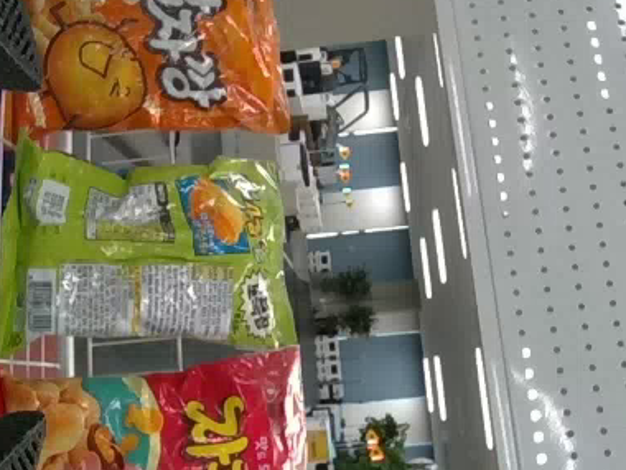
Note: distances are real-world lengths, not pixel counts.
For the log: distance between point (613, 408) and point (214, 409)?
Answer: They're about 28.9 cm apart.
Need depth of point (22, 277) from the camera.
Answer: 45.5 cm or so.
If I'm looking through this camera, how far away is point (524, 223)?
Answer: The depth is 51.0 cm.
